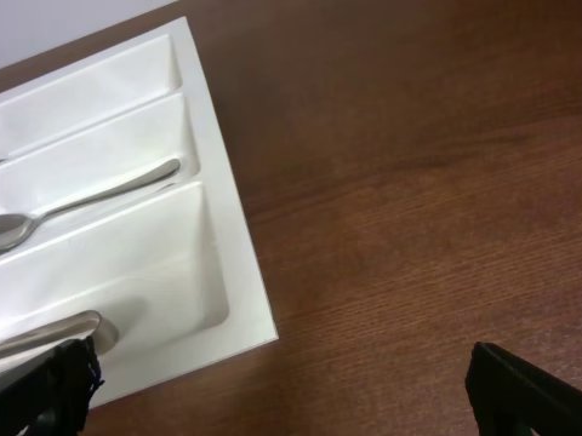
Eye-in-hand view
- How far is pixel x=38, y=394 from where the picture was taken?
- 2.9 in
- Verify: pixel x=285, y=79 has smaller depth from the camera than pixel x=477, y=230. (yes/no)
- no
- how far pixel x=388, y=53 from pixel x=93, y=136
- 10.1 in
